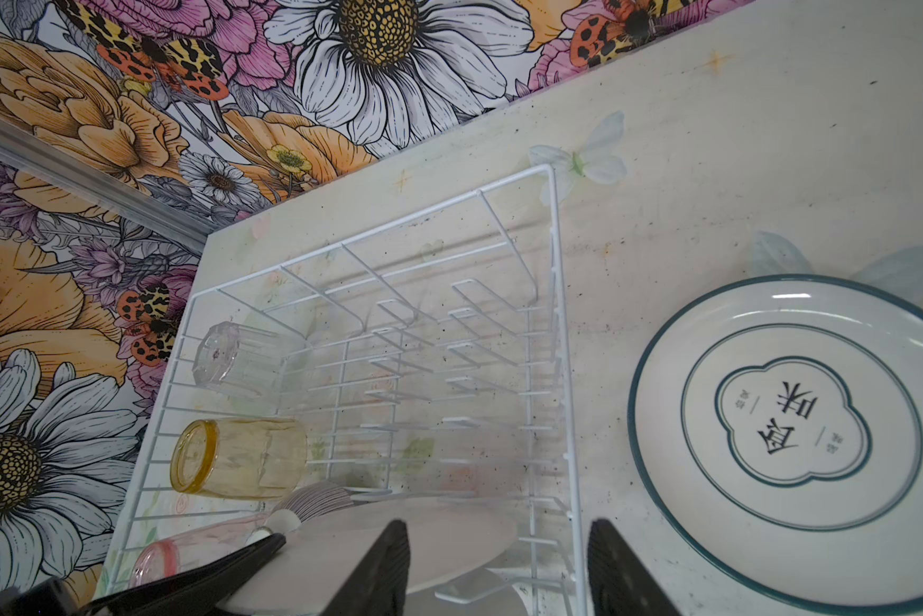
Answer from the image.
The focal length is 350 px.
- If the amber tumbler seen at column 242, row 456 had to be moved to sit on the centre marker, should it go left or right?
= right
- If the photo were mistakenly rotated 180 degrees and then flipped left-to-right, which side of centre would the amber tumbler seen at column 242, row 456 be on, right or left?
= left
